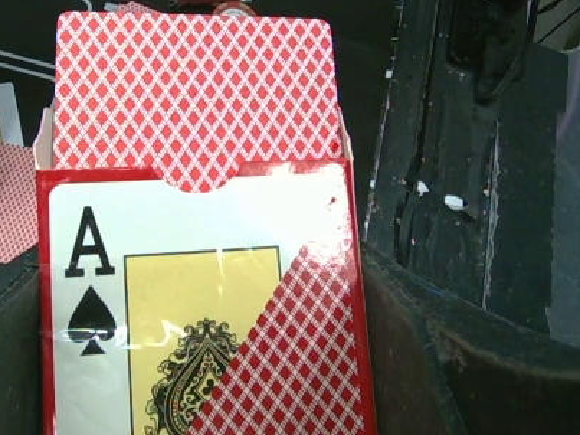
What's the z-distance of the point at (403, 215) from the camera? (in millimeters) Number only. 471
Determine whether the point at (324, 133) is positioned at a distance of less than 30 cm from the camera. yes
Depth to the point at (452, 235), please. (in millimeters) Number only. 474
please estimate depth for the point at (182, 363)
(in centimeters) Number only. 10.5
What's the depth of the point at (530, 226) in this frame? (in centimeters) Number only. 49.1
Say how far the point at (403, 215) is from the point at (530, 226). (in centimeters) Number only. 10.7
